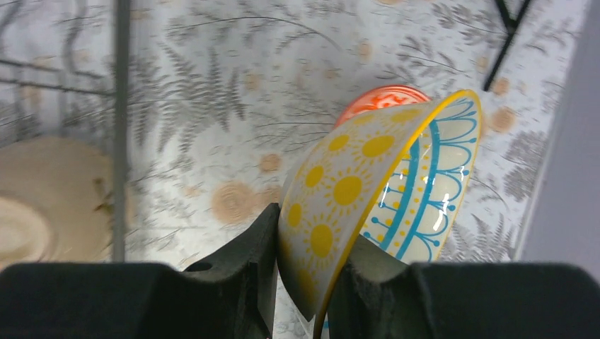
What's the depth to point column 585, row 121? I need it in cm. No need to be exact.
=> 39 cm
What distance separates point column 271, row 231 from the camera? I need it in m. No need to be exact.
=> 0.11 m
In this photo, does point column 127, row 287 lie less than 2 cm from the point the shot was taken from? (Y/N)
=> N
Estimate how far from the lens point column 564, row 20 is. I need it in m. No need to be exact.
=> 0.34 m
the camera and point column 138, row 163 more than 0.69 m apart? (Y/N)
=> N
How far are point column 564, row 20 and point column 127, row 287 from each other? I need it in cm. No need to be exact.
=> 48 cm
